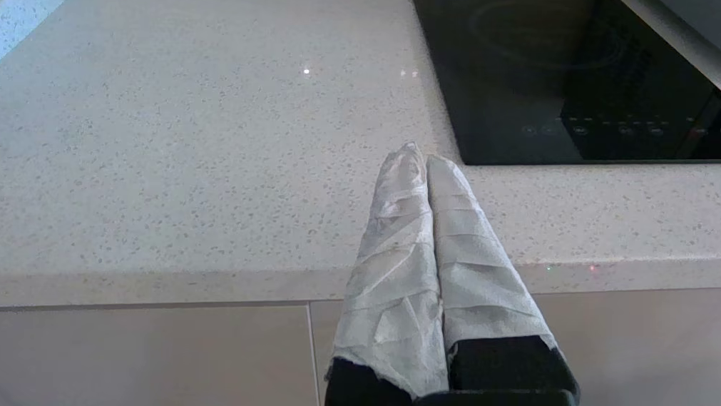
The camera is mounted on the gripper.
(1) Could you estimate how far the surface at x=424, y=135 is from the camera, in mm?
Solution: 411 mm
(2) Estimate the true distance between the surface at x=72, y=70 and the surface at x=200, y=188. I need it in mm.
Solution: 241 mm
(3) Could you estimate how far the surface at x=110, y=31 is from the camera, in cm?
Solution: 53.9 cm
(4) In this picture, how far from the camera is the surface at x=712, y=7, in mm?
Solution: 537 mm
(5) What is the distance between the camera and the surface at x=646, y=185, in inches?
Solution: 14.7 in
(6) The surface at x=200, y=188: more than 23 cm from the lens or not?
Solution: yes
